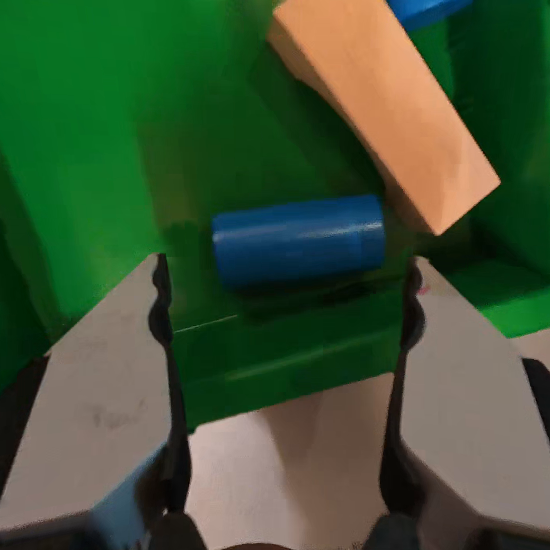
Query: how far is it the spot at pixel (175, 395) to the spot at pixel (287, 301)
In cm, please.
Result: 10.9
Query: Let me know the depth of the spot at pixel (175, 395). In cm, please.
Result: 8.0
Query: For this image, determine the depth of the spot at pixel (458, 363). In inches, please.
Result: 3.4
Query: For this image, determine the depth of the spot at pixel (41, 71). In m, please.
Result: 0.158
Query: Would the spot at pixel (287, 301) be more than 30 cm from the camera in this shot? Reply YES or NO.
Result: NO
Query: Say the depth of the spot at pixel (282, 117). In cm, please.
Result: 16.8
